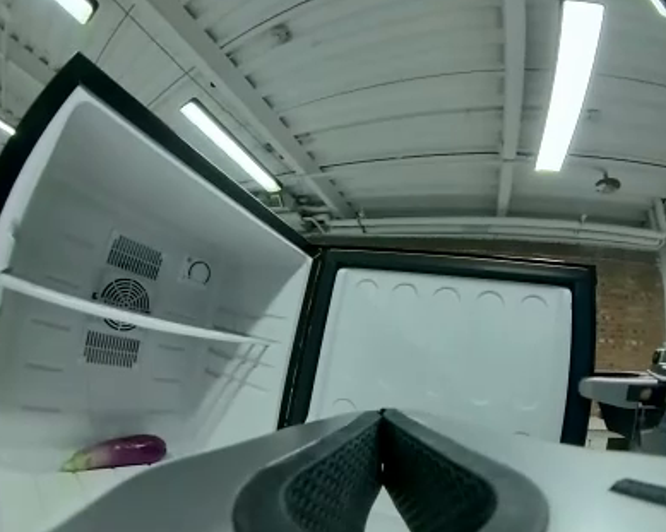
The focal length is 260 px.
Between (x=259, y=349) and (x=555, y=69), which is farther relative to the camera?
(x=555, y=69)

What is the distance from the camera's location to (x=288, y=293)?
43.6 cm

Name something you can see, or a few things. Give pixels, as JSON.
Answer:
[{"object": "eggplant", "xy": [115, 452]}]

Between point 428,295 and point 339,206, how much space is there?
2951 mm

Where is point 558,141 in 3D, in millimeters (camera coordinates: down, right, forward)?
(-824, 1366, 1175)

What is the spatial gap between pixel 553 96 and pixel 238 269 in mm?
1684

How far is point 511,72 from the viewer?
1087mm

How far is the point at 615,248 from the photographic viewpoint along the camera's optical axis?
1833 millimetres

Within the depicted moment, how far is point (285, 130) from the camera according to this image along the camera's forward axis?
233.0 cm

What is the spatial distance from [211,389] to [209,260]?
24.4cm

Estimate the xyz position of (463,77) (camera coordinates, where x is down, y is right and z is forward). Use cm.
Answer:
(-128.3, 81.2, 139.3)

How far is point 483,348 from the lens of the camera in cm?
28.8

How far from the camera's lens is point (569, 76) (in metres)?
0.81

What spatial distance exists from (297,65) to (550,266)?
6.942ft

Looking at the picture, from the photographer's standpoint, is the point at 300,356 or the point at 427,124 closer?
the point at 300,356

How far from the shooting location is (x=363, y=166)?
8.534 ft

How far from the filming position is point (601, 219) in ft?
6.19

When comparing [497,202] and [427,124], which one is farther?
[497,202]
